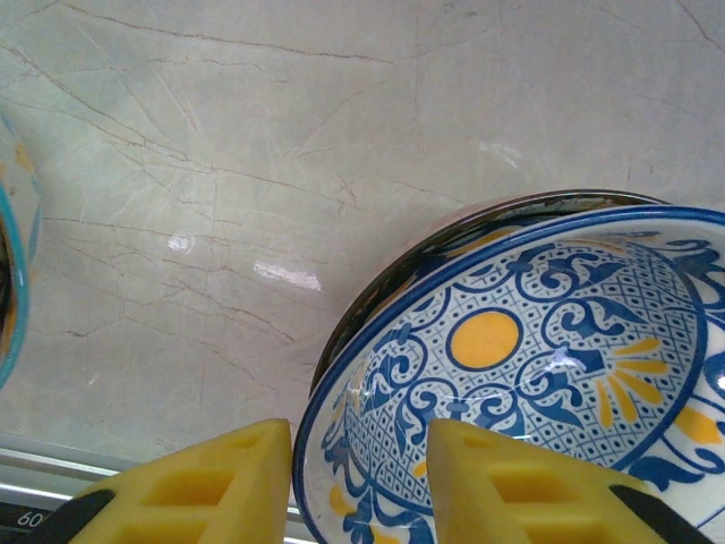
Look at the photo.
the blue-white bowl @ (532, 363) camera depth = 145 mm
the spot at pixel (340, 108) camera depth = 132 mm
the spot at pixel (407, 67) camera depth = 129 mm
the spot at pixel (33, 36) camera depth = 120 mm
